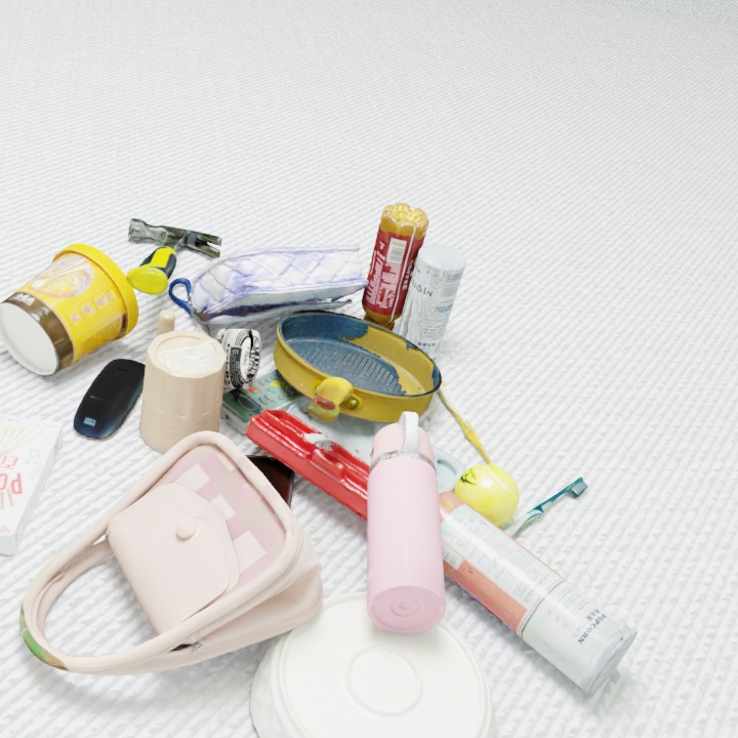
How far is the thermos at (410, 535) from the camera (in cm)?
83.2
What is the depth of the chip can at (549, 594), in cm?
86.3
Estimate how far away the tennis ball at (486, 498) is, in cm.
95.7
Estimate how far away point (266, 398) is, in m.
1.05
